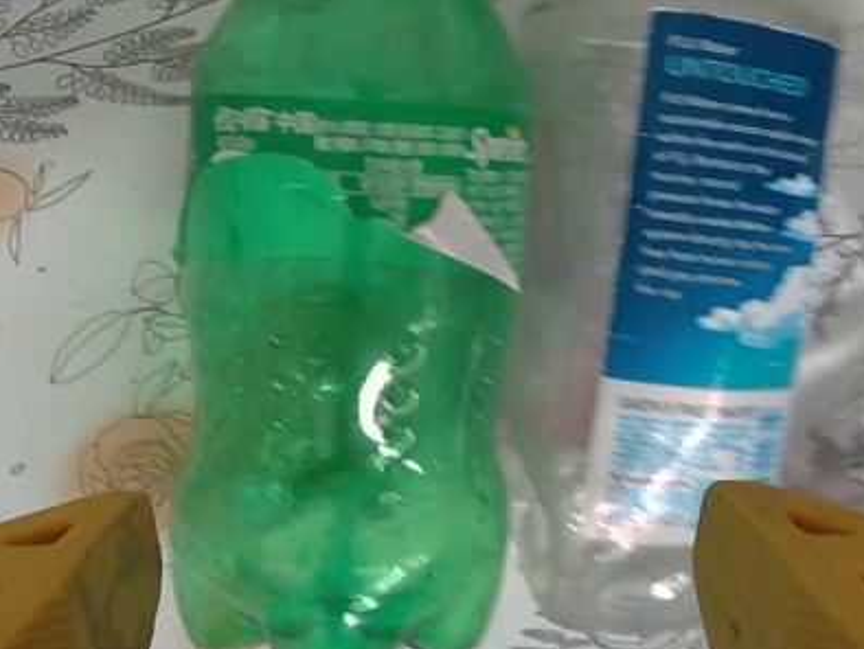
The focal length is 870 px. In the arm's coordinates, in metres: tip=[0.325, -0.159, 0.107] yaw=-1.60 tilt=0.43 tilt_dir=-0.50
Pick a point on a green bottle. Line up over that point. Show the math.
Green bottle: pixel (343, 340)
Going straight down, the gripper lands at: (371, 413)
Offset right in the picture ≈ -0.004 m
Offset up in the picture ≈ 0.012 m
Picture right, in the arm's axes = (cos(yaw), sin(yaw)) = (cos(-1.60), sin(-1.60)) = (-0.029, -1.000)
Picture up, in the arm's axes = (-sin(yaw), cos(yaw)) = (1.000, -0.029)
Move = offset right × picture right + offset up × picture up = -0.004 × (-0.029, -1.000) + 0.012 × (1.000, -0.029) = (0.012, 0.004) m
Target = tip + move = (0.325, -0.159) + (0.012, 0.004) = (0.337, -0.155) m
Length of the move = √(0.012² + 0.004²) = 0.013 m
Lined up before the move (within 0.02 m)? 0.013 < 0.02, so yes
